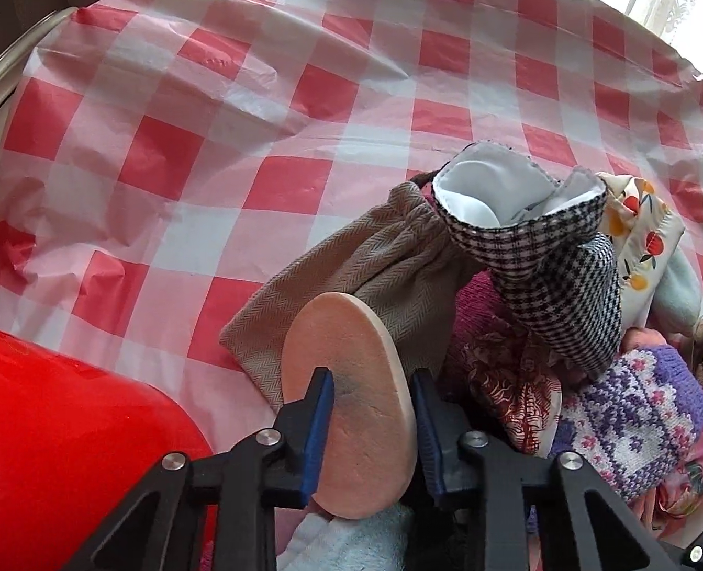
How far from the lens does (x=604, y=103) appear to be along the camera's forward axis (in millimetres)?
262

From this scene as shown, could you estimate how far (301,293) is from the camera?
0.462 feet

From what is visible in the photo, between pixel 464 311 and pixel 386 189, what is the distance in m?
0.113

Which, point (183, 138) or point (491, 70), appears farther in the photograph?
point (491, 70)

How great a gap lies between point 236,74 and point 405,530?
0.328m

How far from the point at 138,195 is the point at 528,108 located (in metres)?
0.382

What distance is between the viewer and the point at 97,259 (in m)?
0.187

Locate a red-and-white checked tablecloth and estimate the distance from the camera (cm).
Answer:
(270, 113), 24.3 cm

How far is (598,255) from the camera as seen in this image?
0.307 ft

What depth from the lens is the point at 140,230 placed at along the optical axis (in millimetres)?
209

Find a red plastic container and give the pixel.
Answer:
(51,443)

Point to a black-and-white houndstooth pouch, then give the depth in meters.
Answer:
(543,265), 0.096 meters

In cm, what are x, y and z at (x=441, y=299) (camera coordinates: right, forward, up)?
(3.4, 11.9, -0.5)

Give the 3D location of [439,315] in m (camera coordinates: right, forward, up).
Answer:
(0.034, 0.120, -0.011)

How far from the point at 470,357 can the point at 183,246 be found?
0.198m

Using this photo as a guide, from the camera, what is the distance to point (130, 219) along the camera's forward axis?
20.1cm

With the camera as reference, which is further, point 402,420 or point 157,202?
point 157,202

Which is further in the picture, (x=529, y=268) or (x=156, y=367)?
(x=156, y=367)

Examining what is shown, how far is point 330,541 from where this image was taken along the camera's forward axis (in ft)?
0.336

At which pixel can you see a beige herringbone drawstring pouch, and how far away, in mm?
(354, 265), 124 mm

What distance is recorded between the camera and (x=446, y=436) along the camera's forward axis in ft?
0.258
